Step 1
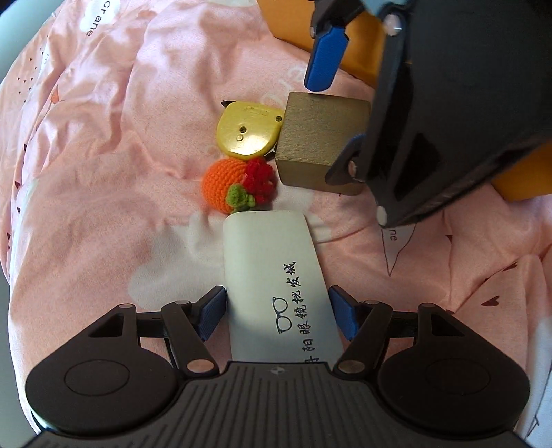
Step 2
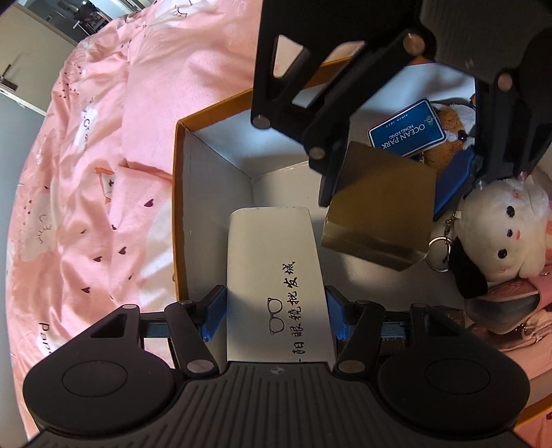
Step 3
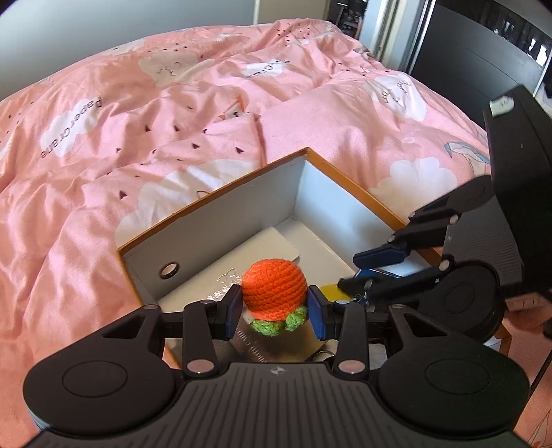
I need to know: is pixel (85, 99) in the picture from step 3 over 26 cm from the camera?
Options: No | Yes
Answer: Yes
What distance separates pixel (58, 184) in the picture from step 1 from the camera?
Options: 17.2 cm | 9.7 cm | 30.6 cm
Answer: 17.2 cm
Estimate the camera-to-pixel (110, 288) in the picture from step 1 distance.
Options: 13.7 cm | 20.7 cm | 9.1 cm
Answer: 13.7 cm
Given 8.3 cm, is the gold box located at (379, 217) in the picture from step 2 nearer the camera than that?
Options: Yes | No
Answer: No
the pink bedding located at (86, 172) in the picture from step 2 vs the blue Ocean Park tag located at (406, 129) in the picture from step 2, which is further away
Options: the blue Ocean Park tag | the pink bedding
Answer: the pink bedding
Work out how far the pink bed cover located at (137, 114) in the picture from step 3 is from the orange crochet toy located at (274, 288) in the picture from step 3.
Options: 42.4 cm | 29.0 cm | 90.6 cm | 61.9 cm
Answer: 42.4 cm
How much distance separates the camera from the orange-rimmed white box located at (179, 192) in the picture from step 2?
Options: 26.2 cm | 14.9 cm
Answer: 14.9 cm
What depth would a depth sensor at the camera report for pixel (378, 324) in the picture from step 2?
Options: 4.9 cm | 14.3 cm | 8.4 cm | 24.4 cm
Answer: 8.4 cm
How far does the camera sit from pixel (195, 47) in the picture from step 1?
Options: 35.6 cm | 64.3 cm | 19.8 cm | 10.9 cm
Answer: 19.8 cm
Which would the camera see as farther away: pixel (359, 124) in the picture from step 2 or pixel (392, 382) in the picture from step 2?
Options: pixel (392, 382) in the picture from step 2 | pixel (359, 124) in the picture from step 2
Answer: pixel (359, 124) in the picture from step 2
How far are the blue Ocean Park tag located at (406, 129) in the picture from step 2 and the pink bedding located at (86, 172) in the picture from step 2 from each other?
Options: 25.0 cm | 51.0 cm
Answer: 51.0 cm
